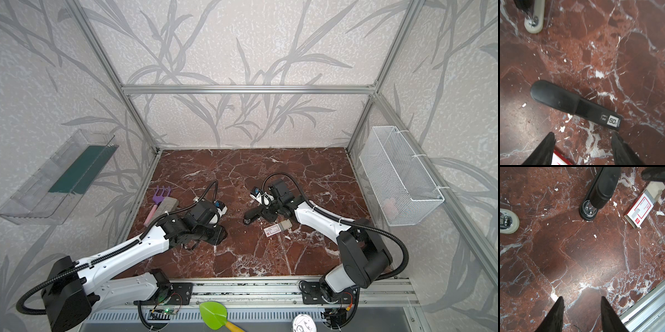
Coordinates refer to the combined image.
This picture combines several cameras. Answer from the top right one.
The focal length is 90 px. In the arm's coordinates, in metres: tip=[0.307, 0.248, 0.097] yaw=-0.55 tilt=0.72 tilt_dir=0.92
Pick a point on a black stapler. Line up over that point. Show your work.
Black stapler: pixel (571, 104)
Where the gripper would land: (577, 123)
Offset right in the picture ~ -0.010 m
Offset up in the picture ~ 0.030 m
Picture right, in the arm's axes = (cos(yaw), sin(yaw)) = (cos(-0.55), sin(-0.55)) = (0.853, -0.523)
Picture up, in the arm's axes = (-sin(yaw), cos(yaw)) = (0.523, 0.853)
Move = offset right * picture right + offset up * picture up = -0.010 * (0.853, -0.523) + 0.030 * (0.523, 0.853) = (0.007, 0.031) m
Target = tip + move = (0.307, 0.248) + (0.007, 0.031) = (0.314, 0.279) m
Length of the move = sqrt(0.007**2 + 0.031**2) = 0.032 m
Lined up already (within 0.02 m)? 0.032 >= 0.02, so no
